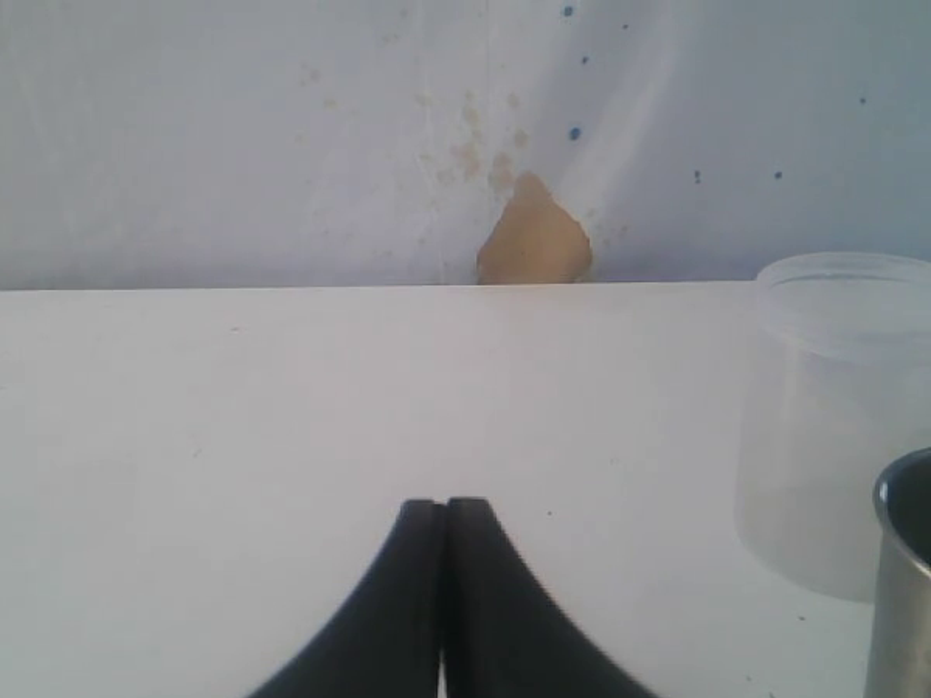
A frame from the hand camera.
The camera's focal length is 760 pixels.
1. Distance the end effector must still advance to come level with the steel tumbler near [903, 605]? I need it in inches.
About 3.1 inches
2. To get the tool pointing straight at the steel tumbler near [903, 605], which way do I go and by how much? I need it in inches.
Right by 5.3 inches, down by 3.1 inches
